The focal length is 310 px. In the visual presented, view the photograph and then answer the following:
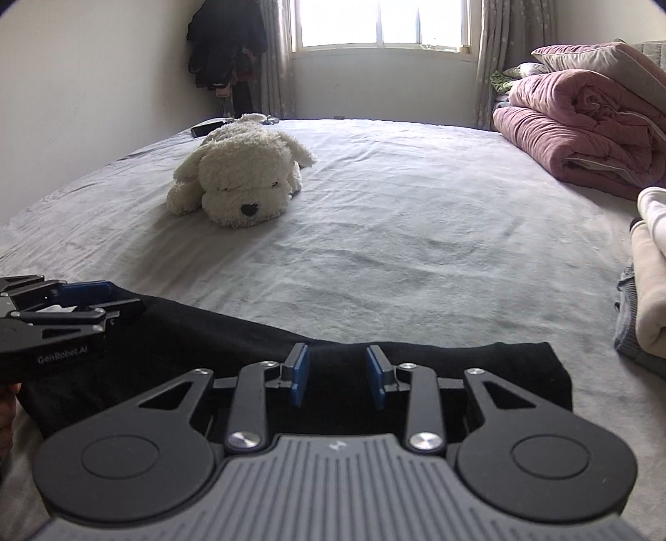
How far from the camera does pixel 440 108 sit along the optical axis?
193.6cm

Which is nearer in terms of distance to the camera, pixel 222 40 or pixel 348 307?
pixel 348 307

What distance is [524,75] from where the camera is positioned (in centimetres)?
118.4

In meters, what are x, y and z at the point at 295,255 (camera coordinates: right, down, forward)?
(-0.039, -0.021, 0.304)

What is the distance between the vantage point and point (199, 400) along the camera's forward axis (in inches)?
2.75

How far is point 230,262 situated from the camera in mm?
296

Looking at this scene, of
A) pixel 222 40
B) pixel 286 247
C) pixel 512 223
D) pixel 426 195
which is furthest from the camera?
pixel 222 40

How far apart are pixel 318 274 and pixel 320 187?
0.244m

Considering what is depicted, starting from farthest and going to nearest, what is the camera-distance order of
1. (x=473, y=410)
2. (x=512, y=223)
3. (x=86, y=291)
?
(x=512, y=223) → (x=86, y=291) → (x=473, y=410)

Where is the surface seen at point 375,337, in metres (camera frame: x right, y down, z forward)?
(0.028, 0.043, 0.214)

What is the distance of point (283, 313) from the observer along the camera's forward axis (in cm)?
23.3

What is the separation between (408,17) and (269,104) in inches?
52.45

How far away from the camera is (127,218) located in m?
0.414

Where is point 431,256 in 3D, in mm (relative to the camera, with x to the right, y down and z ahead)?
(96, -19, 299)

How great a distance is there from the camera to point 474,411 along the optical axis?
69 millimetres

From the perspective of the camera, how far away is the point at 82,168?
1.235 meters

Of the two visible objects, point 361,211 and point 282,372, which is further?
point 361,211

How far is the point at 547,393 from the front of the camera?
125mm

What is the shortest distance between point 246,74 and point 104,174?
1.689 meters

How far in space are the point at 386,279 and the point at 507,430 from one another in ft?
0.716

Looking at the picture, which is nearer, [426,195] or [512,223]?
[512,223]

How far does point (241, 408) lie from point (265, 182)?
32.4 centimetres

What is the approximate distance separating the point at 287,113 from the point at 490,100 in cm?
152.3
